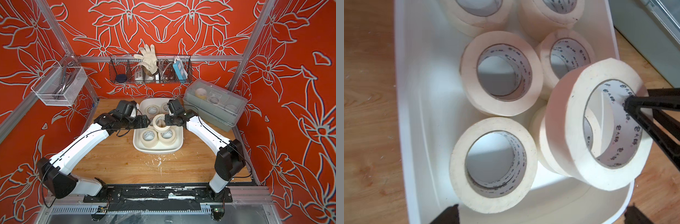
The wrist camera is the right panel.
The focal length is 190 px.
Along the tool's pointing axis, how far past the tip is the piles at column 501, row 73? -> The piles at column 501, row 73 is 26.5 centimetres ahead.
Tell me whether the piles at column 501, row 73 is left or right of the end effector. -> Should be left.
